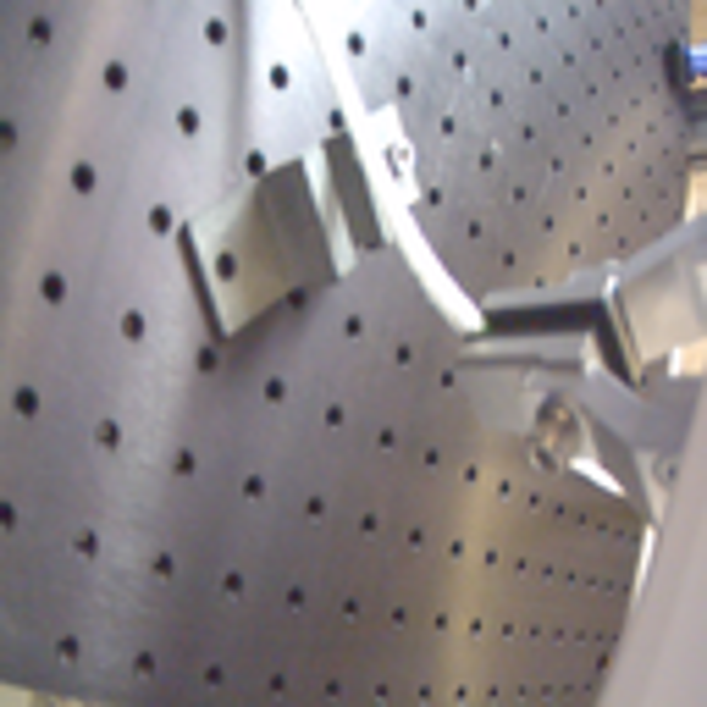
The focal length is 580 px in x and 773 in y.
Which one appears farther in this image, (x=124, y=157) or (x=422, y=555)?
(x=422, y=555)

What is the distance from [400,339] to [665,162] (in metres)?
0.268

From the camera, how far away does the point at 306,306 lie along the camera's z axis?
196mm

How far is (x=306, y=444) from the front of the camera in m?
0.198

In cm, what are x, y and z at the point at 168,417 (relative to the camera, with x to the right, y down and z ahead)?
(-5.7, 1.3, 16.8)

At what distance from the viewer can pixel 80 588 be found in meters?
0.152

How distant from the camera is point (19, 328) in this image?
0.462 ft

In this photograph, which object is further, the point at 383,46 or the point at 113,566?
the point at 383,46

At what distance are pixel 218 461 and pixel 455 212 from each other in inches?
4.90

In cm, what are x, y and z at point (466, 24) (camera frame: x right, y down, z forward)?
(4.8, -11.1, 23.9)

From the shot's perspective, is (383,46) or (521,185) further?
(521,185)

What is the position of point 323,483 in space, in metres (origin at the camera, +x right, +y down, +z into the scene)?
(-0.013, 0.033, 0.203)

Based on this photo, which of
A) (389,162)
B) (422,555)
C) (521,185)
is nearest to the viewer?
(389,162)

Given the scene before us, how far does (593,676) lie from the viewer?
0.332 m

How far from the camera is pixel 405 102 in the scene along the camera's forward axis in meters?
0.219

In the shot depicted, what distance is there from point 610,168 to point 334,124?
195 millimetres

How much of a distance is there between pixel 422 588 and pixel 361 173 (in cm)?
13.2

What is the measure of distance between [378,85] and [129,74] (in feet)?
0.311

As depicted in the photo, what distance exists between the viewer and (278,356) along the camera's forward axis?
190 millimetres

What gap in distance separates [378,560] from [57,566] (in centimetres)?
11.9

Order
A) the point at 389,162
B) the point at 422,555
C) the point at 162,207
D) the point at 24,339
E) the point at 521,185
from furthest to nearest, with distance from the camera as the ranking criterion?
the point at 521,185 > the point at 422,555 > the point at 389,162 > the point at 162,207 > the point at 24,339

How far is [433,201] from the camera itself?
0.779 ft

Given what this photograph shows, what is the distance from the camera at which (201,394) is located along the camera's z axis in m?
0.175
